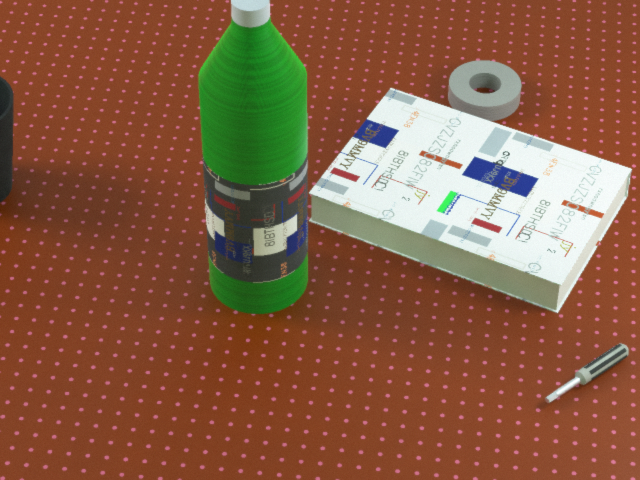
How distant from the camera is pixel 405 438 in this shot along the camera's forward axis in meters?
1.50

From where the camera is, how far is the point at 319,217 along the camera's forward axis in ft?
5.51

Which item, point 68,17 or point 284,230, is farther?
point 68,17

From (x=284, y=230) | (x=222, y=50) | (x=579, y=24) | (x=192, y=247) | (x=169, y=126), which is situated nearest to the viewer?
(x=222, y=50)

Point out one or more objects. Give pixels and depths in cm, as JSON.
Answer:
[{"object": "bottle", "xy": [255, 164], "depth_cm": 148.0}]

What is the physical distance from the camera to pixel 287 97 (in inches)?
56.99

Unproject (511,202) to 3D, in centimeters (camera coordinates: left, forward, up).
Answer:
(-17.4, 165.4, 3.4)

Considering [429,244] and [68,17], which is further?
[68,17]

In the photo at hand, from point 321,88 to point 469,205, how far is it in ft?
0.82

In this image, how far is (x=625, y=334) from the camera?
158.8cm

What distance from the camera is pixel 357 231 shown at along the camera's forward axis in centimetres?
166.7

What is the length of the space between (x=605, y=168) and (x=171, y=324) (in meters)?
0.43

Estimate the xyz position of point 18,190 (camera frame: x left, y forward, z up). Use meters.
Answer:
(0.284, 1.717, 0.047)

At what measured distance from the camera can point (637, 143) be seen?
1766 millimetres

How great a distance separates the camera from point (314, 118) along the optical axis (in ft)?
5.88

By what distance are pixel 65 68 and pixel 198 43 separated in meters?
0.14

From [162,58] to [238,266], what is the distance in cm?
36.9

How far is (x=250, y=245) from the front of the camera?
5.067 ft
